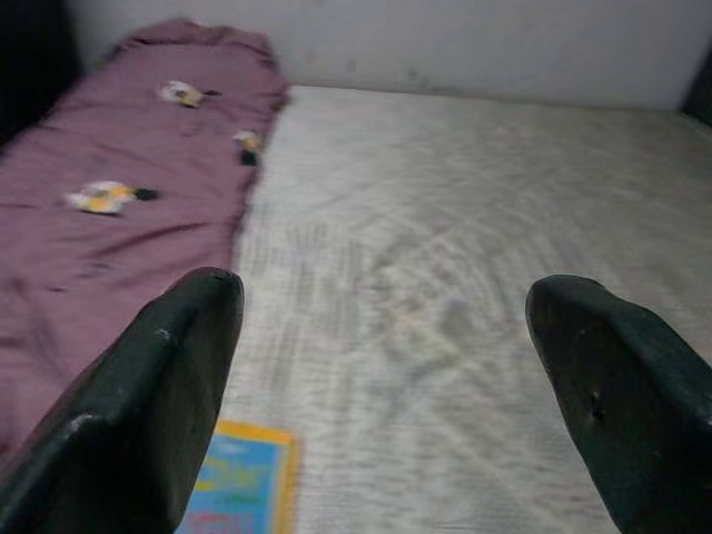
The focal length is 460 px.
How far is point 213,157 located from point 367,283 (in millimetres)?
418

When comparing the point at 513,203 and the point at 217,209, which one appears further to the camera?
the point at 513,203

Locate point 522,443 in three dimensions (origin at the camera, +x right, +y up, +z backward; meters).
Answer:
(0.165, -0.175, -0.458)

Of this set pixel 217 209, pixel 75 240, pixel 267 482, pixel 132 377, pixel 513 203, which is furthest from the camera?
pixel 513 203

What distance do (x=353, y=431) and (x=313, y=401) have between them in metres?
0.055

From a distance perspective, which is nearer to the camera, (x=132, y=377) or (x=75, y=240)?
(x=132, y=377)

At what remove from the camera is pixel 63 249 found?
1.996 feet

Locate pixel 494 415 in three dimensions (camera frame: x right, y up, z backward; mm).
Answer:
(143, -154, -482)

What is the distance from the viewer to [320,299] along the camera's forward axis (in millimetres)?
605

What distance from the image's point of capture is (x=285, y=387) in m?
0.493

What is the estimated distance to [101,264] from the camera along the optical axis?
592 millimetres

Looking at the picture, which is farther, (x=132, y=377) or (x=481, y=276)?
(x=481, y=276)

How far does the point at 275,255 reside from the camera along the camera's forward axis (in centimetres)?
67.2

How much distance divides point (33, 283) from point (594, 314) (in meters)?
0.648

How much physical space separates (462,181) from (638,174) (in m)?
0.440

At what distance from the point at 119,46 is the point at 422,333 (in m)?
1.138

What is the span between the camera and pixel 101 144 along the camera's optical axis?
0.858 metres

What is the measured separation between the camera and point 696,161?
110.0cm

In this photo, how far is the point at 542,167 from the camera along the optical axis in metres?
0.992

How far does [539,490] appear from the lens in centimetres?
42.2

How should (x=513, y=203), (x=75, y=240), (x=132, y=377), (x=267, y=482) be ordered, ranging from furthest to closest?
(x=513, y=203)
(x=75, y=240)
(x=267, y=482)
(x=132, y=377)

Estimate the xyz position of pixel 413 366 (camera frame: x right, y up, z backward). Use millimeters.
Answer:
(62, -112, -527)

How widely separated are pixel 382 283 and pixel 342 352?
0.141 metres
